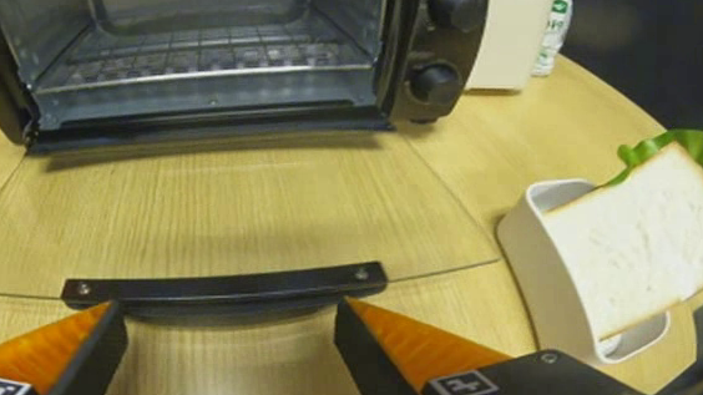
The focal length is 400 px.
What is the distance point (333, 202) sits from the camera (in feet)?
0.95

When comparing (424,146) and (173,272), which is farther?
(424,146)

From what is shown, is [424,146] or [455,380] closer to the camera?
[455,380]

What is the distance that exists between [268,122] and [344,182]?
8.4 centimetres

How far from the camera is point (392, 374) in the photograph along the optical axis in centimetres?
10.2

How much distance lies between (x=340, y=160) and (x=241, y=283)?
164 millimetres

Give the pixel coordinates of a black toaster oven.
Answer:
[218,36]

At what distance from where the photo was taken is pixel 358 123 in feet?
1.09

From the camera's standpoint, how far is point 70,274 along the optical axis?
200 millimetres

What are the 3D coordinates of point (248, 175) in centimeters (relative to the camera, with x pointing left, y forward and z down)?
(7.8, 29.8, -1.9)

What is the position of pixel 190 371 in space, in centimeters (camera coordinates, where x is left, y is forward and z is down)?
(7.3, 17.4, 10.4)

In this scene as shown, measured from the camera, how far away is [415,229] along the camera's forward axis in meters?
0.28

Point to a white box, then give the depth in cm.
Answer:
[509,34], 38.7 cm

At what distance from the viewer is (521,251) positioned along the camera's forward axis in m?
0.24

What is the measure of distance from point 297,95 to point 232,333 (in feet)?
0.74

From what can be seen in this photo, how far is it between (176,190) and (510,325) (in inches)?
10.10

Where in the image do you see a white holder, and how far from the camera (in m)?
(549,267), 0.213 m

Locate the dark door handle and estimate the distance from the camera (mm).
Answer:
(224, 289), 188 mm

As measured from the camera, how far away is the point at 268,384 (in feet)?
0.58

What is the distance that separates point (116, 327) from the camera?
0.414ft
